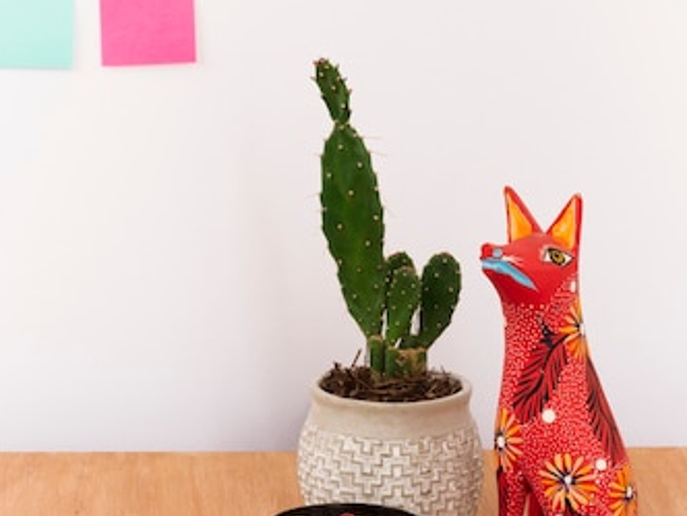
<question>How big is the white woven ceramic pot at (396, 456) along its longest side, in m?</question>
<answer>About 0.090 m</answer>
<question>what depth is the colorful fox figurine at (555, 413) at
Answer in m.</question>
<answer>About 1.165 m</answer>
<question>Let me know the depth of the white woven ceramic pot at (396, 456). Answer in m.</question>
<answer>About 1.213 m</answer>
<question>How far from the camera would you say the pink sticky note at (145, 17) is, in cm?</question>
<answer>About 139.0 cm</answer>
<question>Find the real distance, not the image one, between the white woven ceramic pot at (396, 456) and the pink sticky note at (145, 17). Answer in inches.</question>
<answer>About 12.1 in</answer>
